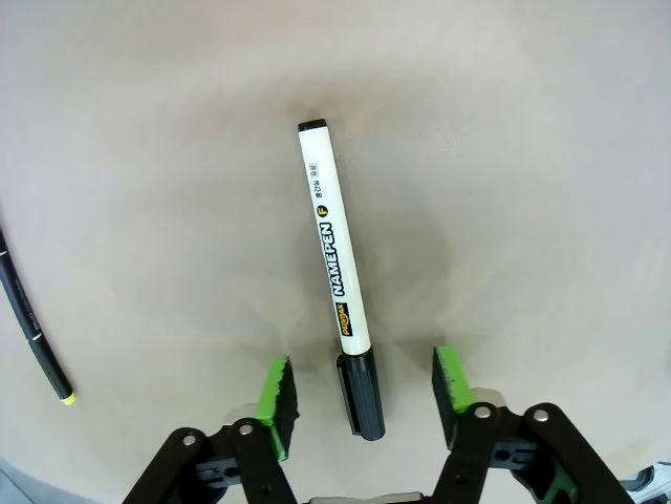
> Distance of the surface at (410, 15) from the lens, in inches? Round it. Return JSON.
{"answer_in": 4}
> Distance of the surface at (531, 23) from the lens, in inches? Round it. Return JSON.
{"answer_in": 4}
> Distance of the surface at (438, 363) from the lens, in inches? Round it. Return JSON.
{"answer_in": 5}
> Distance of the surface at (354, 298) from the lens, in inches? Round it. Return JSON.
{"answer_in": 5}
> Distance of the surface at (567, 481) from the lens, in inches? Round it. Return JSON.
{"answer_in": 3}
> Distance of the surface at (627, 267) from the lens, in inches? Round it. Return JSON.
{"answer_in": 5}
